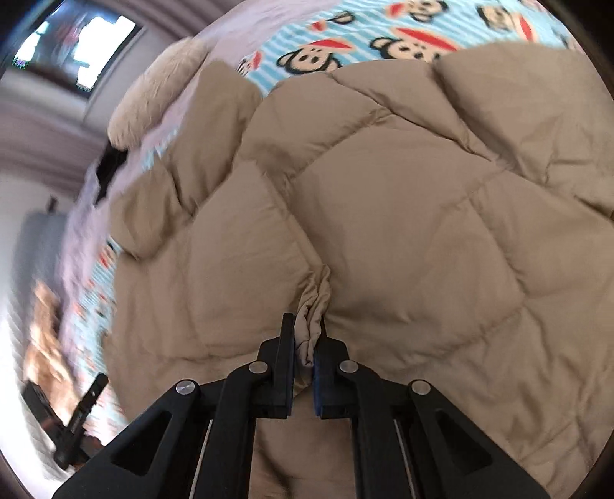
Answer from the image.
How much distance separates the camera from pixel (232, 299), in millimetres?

127 millimetres.

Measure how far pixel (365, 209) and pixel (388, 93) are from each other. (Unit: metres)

0.081 metres.

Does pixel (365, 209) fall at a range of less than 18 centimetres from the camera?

Yes.

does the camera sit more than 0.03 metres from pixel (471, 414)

Yes.

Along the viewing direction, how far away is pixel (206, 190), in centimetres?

17.0 centimetres.

